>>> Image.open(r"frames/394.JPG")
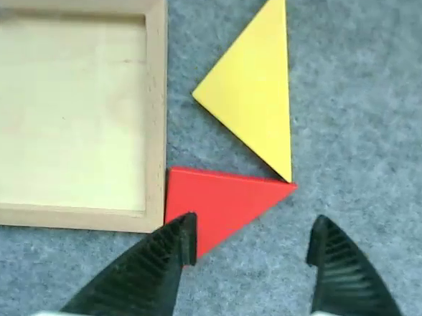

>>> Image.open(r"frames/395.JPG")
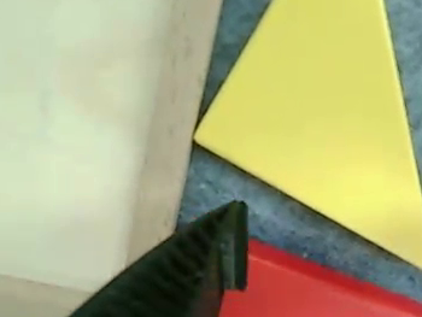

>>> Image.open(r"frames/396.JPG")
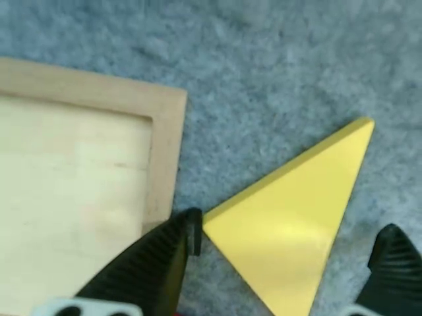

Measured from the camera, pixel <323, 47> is 3.8 in away.
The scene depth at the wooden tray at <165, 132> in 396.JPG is 3.8 in.
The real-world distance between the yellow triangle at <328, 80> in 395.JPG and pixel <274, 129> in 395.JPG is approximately 0.7 in.
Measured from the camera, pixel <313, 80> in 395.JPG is 4.8 in away.
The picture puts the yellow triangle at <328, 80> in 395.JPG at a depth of 4.8 in.
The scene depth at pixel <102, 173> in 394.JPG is 7.2 in.
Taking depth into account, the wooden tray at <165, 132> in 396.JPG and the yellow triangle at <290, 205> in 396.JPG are 2.0 in apart.
